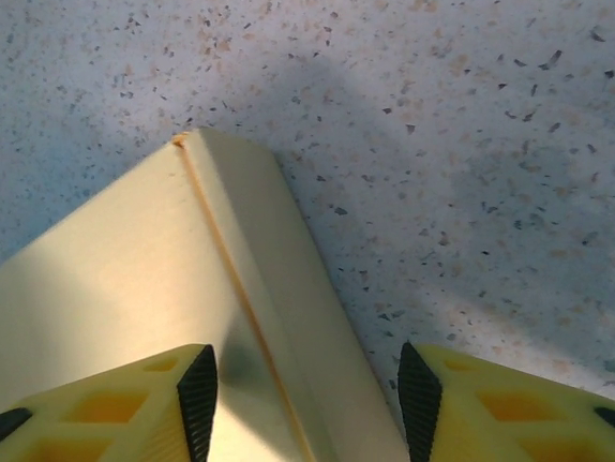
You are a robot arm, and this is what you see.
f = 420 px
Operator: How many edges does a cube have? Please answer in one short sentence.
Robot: A cube has twelve edges.
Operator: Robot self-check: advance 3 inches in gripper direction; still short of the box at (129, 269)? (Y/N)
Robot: N
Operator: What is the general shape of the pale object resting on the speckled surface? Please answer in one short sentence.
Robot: It has a rectangular, box-like shape with straight edges.
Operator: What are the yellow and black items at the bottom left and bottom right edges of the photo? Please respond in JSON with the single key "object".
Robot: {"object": "gripper fingers"}
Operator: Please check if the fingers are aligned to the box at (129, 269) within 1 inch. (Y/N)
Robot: N
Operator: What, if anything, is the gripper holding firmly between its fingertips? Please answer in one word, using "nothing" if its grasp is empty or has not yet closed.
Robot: Nothing
